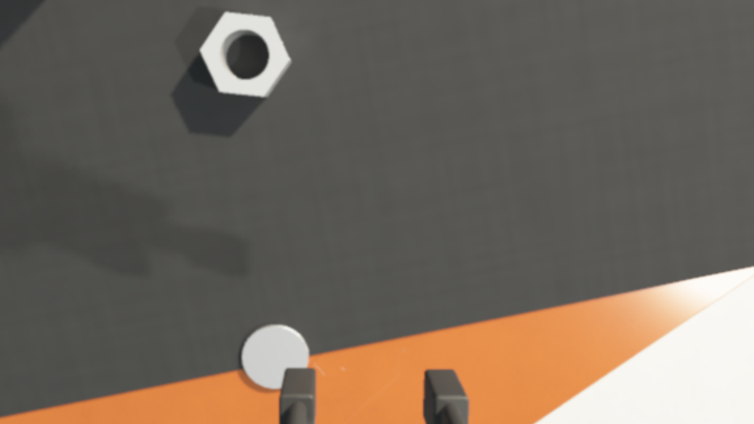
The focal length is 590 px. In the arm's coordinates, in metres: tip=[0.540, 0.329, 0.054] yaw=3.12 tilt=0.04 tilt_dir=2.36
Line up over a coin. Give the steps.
Coin: pixel (274, 353)
Spot straight below the gripper: (352, 303)
Gap right in the image: about -0.031 m
Gap up in the image: about -0.019 m
Image right, in the arm's axes = (cos(yaw), sin(yaw)) = (cos(3.12), sin(3.12)) = (-1.000, 0.022)
Image up, in the arm's axes = (-sin(yaw), cos(yaw)) = (-0.022, -1.000)
Move = gap right * image right + gap up * image up = -0.031 * (-1.000, 0.022) + (-0.019) * (-0.022, -1.000) = (0.031, 0.018) m
Goal = tip + move = (0.540, 0.329) + (0.031, 0.018) = (0.571, 0.347) m
Length of the move = sqrt(0.031^2 + 0.018^2) = 0.036 m
Lined up already (within 0.02 m)? 0.036 >= 0.02, so no
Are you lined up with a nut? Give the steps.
Nut: pixel (224, 39)
Spot straight below the gripper: (352, 303)
Gap right in the image: about -0.045 m
Gap up in the image: about 0.095 m
Image right, in the arm's axes = (cos(yaw), sin(yaw)) = (cos(3.12), sin(3.12)) = (-1.000, 0.022)
Image up, in the arm's axes = (-sin(yaw), cos(yaw)) = (-0.022, -1.000)
Move = gap right * image right + gap up * image up = -0.045 * (-1.000, 0.022) + 0.095 * (-0.022, -1.000) = (0.043, -0.096) m
Goal = tip + move = (0.540, 0.329) + (0.043, -0.096) = (0.583, 0.233) m
Length of the move = sqrt(0.043^2 + (-0.096)^2) = 0.105 m
Lined up (within 0.02 m)? 0.105 >= 0.02, so no
